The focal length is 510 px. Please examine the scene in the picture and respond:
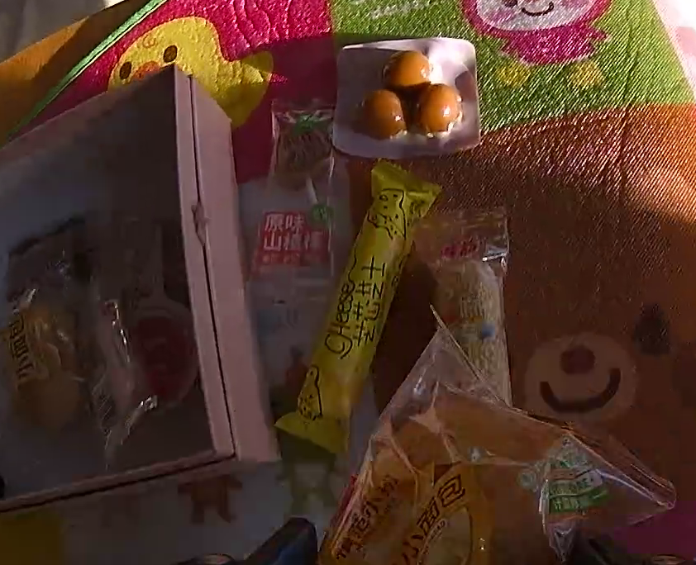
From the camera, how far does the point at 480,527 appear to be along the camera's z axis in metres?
0.108

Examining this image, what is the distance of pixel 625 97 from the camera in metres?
0.215

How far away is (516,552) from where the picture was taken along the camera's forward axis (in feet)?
0.342

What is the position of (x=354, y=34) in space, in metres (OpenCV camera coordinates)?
(-0.001, -0.135, 0.255)

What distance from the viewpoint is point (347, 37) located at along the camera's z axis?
255mm

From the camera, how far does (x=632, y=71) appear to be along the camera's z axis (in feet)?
0.714

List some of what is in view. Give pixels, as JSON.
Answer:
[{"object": "clear puffed-snack packet", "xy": [469, 290]}, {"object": "woven cartoon-print play mat", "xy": [677, 173]}, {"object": "yellow cheese-stick wrapper", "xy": [359, 306]}, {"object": "white hawthorn-snack packet", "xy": [293, 239]}]

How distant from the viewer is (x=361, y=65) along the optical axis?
0.247 metres

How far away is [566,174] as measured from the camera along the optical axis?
21.2 centimetres

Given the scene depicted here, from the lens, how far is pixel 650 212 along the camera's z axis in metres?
0.199

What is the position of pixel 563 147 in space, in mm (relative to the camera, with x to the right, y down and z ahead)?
(95, -65, 216)
